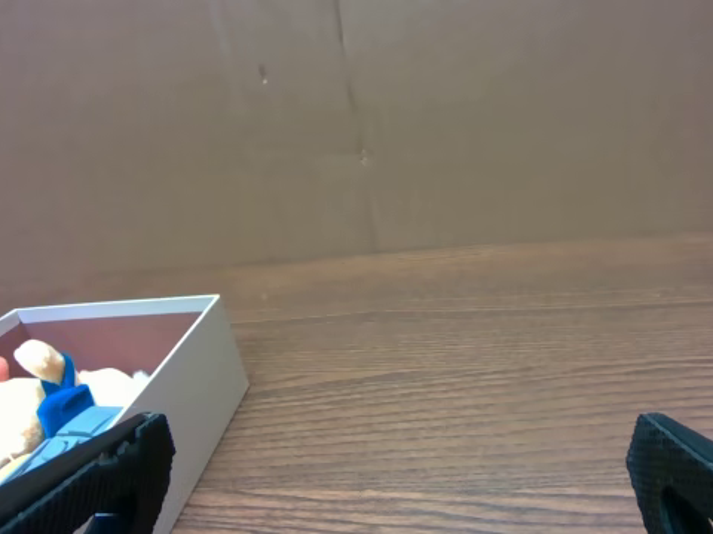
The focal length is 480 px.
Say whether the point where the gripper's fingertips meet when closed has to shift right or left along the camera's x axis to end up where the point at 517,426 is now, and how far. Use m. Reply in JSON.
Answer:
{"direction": "right", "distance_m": 0.107}

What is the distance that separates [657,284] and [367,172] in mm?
348

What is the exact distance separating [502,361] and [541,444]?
0.311 ft

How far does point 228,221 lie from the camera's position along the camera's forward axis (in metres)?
0.67

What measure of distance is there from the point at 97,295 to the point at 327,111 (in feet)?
1.30

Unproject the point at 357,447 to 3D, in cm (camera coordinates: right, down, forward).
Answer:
(0.1, 12.8, 34.4)

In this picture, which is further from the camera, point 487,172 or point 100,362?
point 487,172

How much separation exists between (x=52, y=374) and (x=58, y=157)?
1.366ft

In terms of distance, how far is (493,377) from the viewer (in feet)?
1.26

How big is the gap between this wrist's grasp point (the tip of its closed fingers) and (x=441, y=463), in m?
0.25

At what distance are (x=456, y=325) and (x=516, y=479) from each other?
183 millimetres

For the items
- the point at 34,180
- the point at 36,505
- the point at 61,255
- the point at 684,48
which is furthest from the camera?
the point at 61,255

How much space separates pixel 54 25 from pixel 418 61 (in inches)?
16.90

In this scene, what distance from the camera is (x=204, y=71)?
1.908 feet

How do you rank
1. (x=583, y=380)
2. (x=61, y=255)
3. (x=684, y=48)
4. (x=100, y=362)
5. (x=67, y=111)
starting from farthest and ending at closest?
(x=61, y=255) > (x=67, y=111) > (x=684, y=48) > (x=100, y=362) > (x=583, y=380)

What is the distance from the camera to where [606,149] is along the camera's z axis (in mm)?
533

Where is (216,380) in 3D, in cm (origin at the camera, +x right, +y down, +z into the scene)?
(-10.5, 8.6, 37.3)

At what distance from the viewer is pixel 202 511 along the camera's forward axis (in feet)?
1.05

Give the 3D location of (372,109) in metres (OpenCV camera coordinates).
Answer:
(0.020, -0.186, 0.566)

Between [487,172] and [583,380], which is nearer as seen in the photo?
[583,380]

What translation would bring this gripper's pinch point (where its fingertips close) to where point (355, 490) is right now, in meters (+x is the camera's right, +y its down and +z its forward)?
(-0.007, 0.110, 0.217)

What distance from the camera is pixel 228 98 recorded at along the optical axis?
1.940ft

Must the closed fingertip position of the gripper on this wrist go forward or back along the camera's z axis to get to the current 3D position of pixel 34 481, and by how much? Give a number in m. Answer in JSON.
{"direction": "back", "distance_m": 0.025}

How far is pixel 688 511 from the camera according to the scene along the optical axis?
7.6 centimetres

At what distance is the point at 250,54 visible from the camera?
562 mm

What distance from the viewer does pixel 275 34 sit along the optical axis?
0.55 m

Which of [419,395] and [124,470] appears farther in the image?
[419,395]
